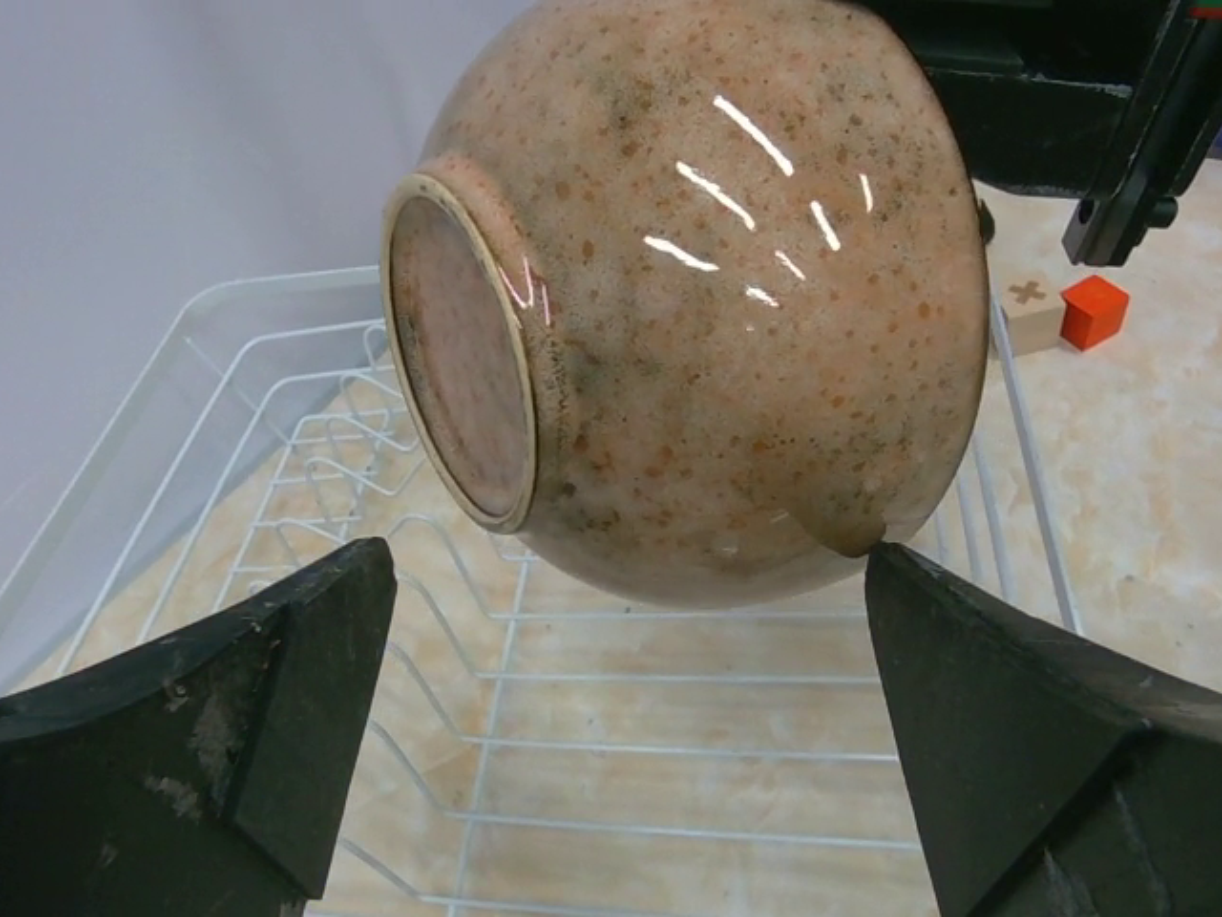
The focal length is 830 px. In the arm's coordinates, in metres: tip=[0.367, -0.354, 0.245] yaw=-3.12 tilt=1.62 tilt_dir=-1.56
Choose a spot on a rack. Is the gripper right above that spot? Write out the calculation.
Rack: at (629, 763)
Where the gripper would land: (622, 565)
Offset right in the picture ≈ -0.053 m
Offset up in the picture ≈ 0.057 m, ignoring height (the point only appears below the landing spot because of the viewpoint)
Picture right, in the arm's axes = (cos(yaw), sin(yaw)) = (cos(-3.12), sin(-3.12)) = (-1.000, -0.022)
Picture up, in the arm's axes = (-sin(yaw), cos(yaw)) = (0.022, -1.000)
Move = offset right × picture right + offset up × picture up = -0.053 × (-1.000, -0.022) + 0.057 × (0.022, -1.000) = (0.054, -0.056) m
Goal = tip + move = (0.367, -0.354) + (0.054, -0.056) = (0.421, -0.410) m
Length of the move = √(0.054² + (-0.056)²) = 0.078 m
Lined up (within 0.02 m)? 0.078 ≥ 0.02, so no
